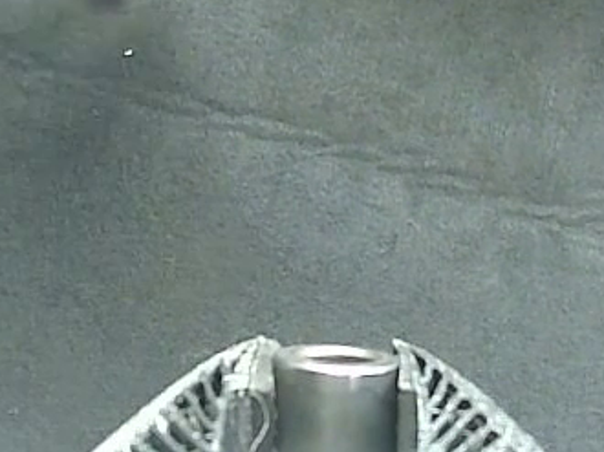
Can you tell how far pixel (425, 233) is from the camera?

34.2 cm

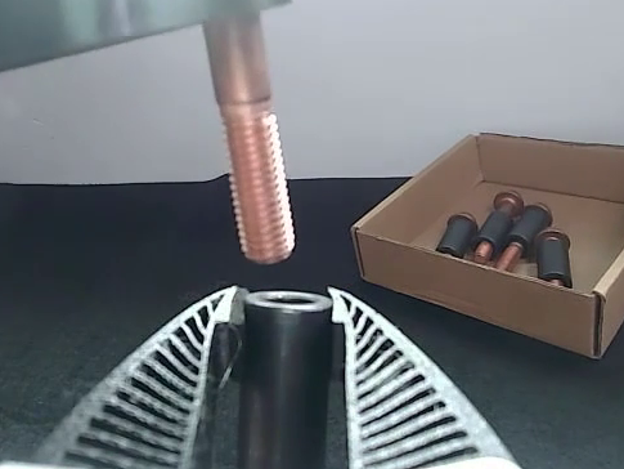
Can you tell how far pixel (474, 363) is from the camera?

31.9 cm

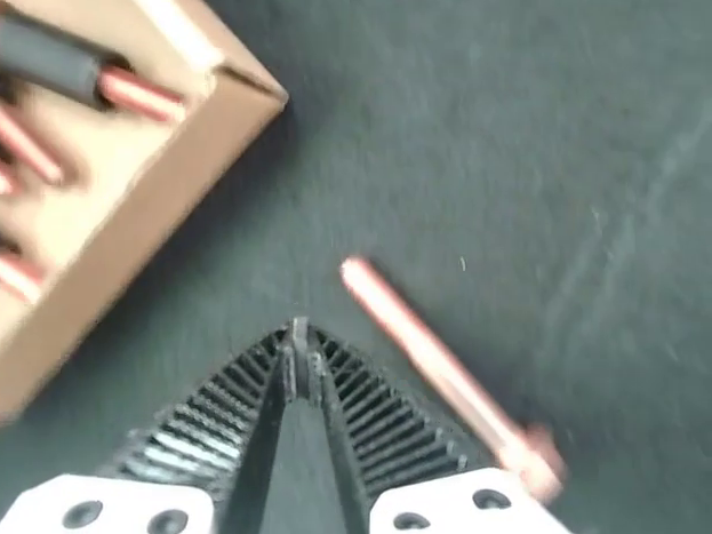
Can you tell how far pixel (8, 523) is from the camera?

6.7 cm

